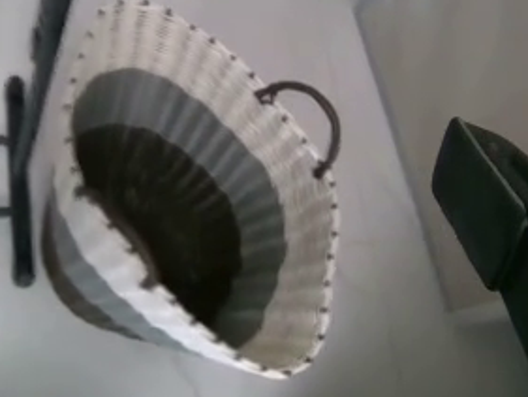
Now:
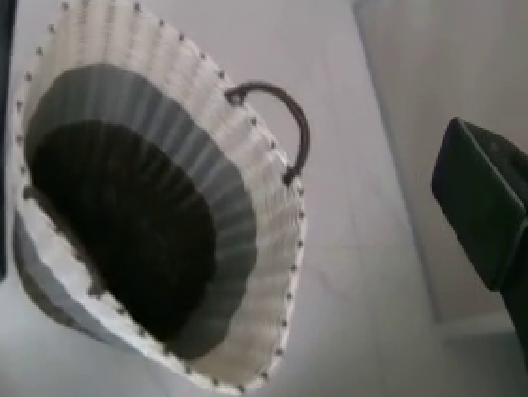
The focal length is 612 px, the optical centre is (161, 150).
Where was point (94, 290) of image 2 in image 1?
[147, 282]
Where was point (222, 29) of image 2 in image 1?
[231, 33]
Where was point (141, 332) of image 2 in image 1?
[193, 321]
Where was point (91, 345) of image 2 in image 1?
[119, 344]
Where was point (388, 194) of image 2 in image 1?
[395, 190]
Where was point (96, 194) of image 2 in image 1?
[120, 197]
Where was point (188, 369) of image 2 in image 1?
[238, 356]
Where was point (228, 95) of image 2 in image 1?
[258, 94]
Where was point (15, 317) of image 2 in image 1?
[44, 319]
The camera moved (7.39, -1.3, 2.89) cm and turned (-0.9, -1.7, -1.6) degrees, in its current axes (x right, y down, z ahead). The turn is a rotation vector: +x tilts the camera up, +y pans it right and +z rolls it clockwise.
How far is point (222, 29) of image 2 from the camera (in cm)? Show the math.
Same point in image 1: (231, 33)
Lens distortion: small
Without the rotation = (231, 33) rotated by (0.9, 1.7, 1.6) degrees = (253, 25)
Shift in x = 253 − 222 = 31 px
Pixels from centre = 253 − 161 = 92 px
Depth = (focal length × move right − pixels from centre × move ahead) / shift = (612 × 7.39 − 92 × 2.89) / 31 = (4522.68 − 265.88) / 31 = 4256.8 / 31 = 137.3 cm
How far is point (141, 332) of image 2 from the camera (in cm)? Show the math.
Same point in image 1: (193, 321)
Lens distortion: small
Without the rotation = (193, 321) rotated by (0.9, 1.7, 1.6) degrees = (206, 312)
Shift in x = 206 − 141 = 65 px
Pixels from centre = 206 − 161 = 45 px
Depth = (focal length × move right − pixels from centre × move ahead) / shift = (612 × 7.39 − 45 × 2.89) / 65 = (4522.68 − 130.05) / 65 = 4392.63 / 65 = 67.6 cm
